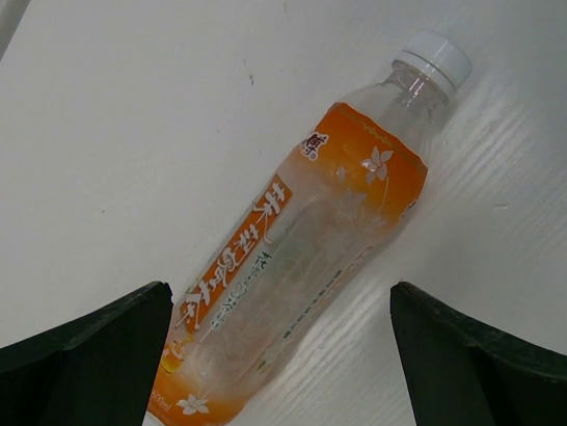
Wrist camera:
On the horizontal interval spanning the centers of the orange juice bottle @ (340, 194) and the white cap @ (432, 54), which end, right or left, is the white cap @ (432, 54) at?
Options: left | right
right
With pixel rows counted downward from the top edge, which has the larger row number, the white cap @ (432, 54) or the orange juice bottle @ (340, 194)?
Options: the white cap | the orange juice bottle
the orange juice bottle
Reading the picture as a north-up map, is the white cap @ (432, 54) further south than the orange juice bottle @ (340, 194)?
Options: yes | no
no
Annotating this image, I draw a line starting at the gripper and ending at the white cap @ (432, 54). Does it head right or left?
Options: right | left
right
